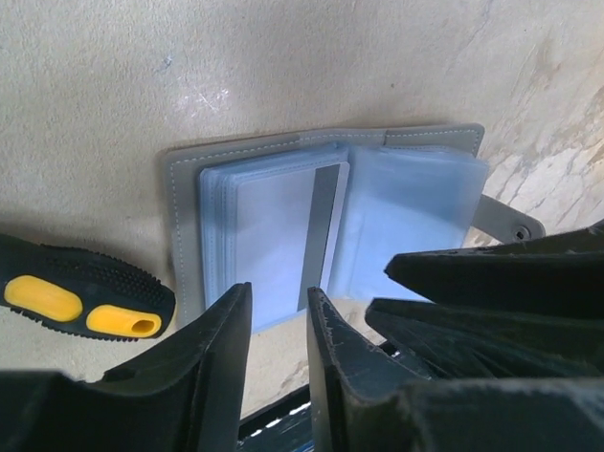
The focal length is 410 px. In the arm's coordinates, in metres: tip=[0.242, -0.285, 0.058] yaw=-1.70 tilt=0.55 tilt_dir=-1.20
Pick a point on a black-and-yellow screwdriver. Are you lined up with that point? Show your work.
Black-and-yellow screwdriver: pixel (78, 290)
Spot straight below the gripper: (240, 241)
Gap right in the picture ≈ -0.062 m
Gap up in the picture ≈ 0.008 m (measured in the arm's xy plane; from this camera angle, the point appears below the landing spot)
Picture right, in the arm's axes = (cos(yaw), sin(yaw)) = (cos(-1.70), sin(-1.70)) = (-0.129, -0.992)
Picture up, in the arm's axes = (-sin(yaw), cos(yaw)) = (0.992, -0.129)
Move = gap right * picture right + gap up * picture up = -0.062 * (-0.129, -0.992) + 0.008 * (0.992, -0.129) = (0.016, 0.060) m
Goal = tip + move = (0.242, -0.285) + (0.016, 0.060) = (0.258, -0.225) m
Length of the move = sqrt(0.016^2 + 0.060^2) = 0.062 m
Lined up (within 0.02 m)? 0.062 >= 0.02, so no
